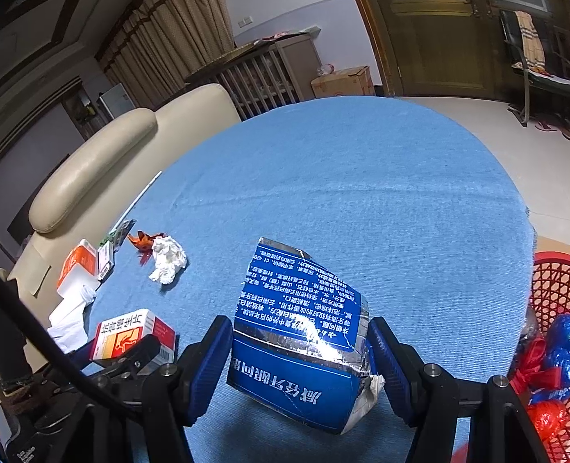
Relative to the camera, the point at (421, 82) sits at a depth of 181.8 cm.
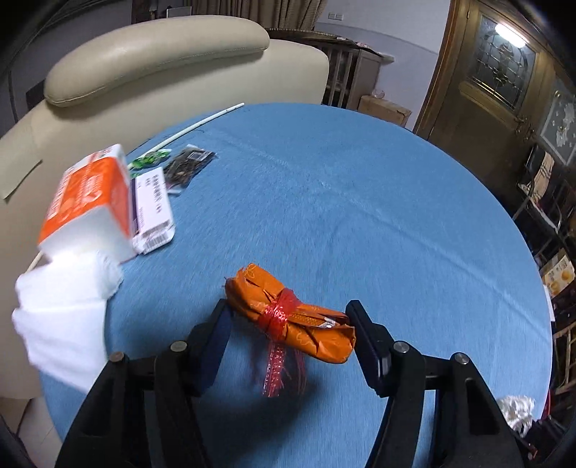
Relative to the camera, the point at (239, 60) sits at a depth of 36.9 cm.
